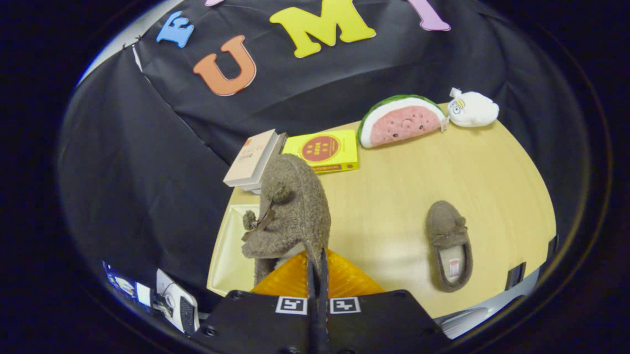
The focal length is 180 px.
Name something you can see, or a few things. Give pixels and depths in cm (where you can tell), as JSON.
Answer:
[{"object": "storage box", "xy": [230, 257], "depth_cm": 36.3}, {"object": "brown fleece slipper", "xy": [291, 213]}, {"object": "table", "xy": [407, 190], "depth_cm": 42.3}]

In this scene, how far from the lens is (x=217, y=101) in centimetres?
77.1

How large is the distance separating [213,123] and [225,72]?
366 millimetres

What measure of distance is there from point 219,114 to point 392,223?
99.7 cm

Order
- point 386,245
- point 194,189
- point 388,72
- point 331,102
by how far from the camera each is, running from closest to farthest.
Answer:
1. point 386,245
2. point 388,72
3. point 331,102
4. point 194,189

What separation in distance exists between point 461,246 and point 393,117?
0.439 metres

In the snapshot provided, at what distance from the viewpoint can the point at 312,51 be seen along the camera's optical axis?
55.8 cm

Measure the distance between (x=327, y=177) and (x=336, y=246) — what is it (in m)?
0.268

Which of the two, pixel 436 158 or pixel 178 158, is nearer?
pixel 436 158

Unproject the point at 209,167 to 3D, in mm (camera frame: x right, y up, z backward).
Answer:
(-665, 62, -981)

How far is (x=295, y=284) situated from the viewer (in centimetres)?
8.6

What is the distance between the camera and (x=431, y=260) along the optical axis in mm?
277

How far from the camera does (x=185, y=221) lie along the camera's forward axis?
2.631 feet

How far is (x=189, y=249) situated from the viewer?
2.524 ft

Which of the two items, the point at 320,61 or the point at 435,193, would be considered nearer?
the point at 435,193

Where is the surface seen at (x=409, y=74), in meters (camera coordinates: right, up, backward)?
(0.406, 0.514, -0.573)

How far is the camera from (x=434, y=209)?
0.324 m

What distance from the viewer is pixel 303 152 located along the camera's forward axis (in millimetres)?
610
